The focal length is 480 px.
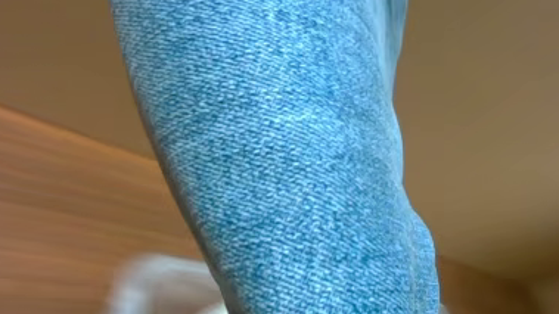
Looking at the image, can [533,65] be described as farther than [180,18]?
Yes

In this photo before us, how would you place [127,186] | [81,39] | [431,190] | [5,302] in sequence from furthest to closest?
1. [431,190]
2. [127,186]
3. [81,39]
4. [5,302]

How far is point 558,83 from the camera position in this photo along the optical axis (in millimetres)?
509

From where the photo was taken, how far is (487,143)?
0.593m

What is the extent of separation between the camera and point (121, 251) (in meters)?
0.509

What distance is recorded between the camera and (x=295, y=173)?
7.0cm

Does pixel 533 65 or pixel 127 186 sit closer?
pixel 533 65

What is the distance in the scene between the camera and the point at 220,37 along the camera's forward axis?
7.2 centimetres

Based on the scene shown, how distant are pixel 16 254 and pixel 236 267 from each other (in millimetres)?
446

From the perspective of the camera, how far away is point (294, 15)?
7.5cm

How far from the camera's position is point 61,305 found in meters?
0.446

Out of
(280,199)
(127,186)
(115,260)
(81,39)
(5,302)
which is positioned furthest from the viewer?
(127,186)

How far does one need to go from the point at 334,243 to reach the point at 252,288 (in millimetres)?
13

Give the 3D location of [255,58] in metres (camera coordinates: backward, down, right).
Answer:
(-0.072, -0.014, -0.003)

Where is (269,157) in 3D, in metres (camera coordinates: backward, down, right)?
(-0.070, 0.000, -0.001)

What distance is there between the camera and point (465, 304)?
84.4 centimetres

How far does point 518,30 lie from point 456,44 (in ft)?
0.205

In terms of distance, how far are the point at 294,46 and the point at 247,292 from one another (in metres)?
0.037

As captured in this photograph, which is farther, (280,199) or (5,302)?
(5,302)

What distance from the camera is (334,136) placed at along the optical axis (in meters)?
0.074

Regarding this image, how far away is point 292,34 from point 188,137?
0.87 inches

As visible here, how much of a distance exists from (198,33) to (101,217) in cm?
48.1

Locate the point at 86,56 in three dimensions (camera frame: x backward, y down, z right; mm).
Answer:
(-473, -92, -175)
